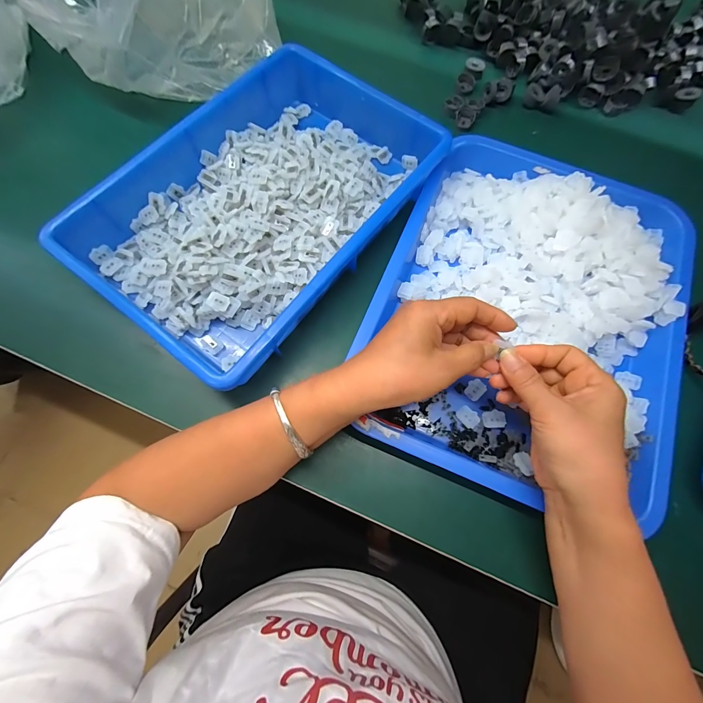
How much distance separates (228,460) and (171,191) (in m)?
0.33

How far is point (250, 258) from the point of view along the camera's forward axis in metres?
0.35

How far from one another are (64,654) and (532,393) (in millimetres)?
323

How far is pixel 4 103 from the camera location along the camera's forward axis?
1.433ft

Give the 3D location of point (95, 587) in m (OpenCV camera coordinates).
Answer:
(-0.156, 0.145, 0.204)

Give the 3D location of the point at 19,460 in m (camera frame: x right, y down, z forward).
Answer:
(-1.006, 0.330, 1.011)

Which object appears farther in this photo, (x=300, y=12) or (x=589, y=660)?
(x=300, y=12)

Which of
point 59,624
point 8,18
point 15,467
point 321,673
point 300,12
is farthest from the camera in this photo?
point 15,467

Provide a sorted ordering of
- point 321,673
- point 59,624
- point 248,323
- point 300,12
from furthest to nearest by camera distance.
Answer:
point 300,12 → point 248,323 → point 321,673 → point 59,624

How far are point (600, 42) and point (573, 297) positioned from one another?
1.289 feet

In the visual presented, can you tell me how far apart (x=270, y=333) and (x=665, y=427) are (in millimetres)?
370

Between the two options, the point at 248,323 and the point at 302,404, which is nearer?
the point at 302,404

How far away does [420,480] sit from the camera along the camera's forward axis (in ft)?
1.04

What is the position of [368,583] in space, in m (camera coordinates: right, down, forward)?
(0.022, 0.305, 0.438)

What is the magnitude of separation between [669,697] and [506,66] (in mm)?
713

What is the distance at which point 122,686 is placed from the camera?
19.4 cm

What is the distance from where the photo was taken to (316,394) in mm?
246

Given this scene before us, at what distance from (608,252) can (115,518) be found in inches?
19.96

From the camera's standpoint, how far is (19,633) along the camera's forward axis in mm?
169

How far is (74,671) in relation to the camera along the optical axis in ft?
0.57

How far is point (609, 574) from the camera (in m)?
0.22

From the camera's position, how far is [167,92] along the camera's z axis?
466 mm

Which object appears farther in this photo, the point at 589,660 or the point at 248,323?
the point at 248,323
